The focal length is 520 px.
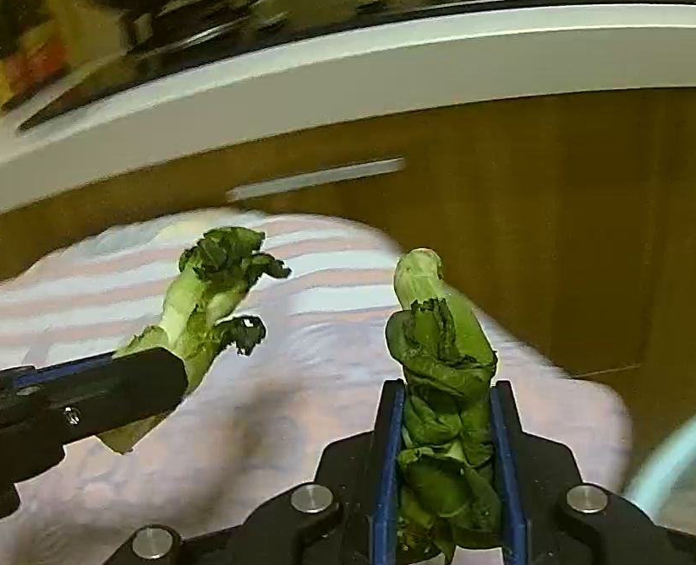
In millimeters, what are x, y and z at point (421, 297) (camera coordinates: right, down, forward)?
(19, 4, 131)

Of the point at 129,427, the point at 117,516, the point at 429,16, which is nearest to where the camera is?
the point at 129,427

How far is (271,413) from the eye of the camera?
25.0 centimetres

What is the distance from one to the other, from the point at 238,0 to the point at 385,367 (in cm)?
57.2

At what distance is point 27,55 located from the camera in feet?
2.46

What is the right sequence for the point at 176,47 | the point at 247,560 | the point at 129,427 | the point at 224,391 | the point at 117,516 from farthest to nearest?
the point at 176,47, the point at 224,391, the point at 117,516, the point at 129,427, the point at 247,560

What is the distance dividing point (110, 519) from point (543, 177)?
1.273 ft

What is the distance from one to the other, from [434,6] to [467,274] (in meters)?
0.24

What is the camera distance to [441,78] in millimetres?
343

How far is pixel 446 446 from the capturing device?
10.3 centimetres

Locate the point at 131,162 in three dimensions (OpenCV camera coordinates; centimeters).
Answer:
(-18.7, -9.8, 40.8)

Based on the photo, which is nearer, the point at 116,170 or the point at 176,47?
the point at 116,170

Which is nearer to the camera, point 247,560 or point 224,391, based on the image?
point 247,560

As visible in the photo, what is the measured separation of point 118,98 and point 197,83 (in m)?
0.12

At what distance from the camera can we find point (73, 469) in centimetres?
25.6

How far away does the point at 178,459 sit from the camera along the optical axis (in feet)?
0.81

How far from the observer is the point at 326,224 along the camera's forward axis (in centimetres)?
36.7

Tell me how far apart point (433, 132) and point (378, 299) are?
158mm

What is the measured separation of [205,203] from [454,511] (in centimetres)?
39.2

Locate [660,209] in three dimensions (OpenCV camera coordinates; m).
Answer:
(0.275, -0.066, 0.402)

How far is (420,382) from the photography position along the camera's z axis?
114mm

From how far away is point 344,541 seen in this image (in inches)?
2.91

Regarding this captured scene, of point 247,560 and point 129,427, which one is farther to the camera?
point 129,427
